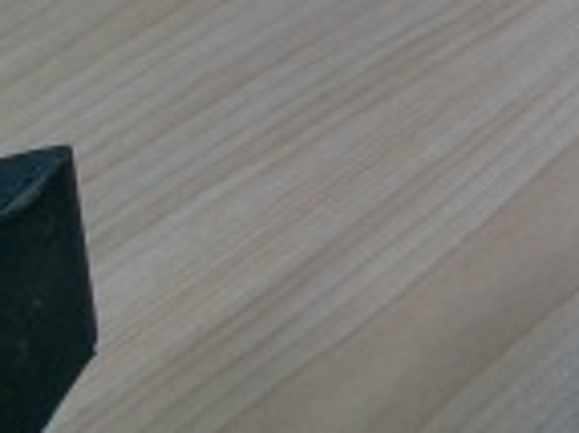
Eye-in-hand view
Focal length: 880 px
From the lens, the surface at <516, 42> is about 7.0in away.
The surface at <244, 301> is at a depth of 6.1in.
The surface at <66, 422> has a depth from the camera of 5.9in.
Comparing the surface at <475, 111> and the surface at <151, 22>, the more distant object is the surface at <151, 22>.
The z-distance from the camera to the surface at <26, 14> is 9.1in.
